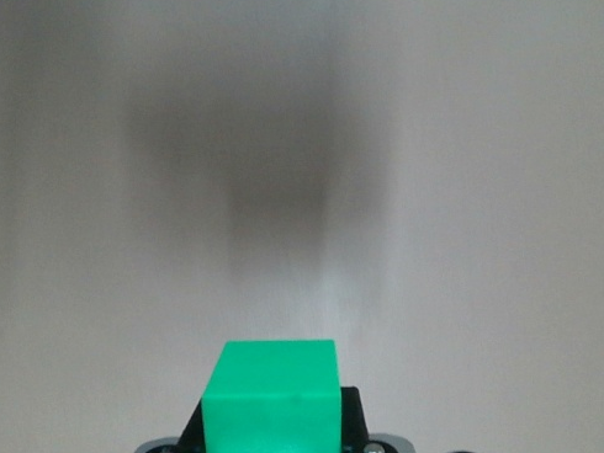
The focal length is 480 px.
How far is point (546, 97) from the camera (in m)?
0.26
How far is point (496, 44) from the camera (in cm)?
26.0
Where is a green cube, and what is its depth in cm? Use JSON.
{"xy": [273, 400], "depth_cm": 11.8}
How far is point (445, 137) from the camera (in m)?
0.26
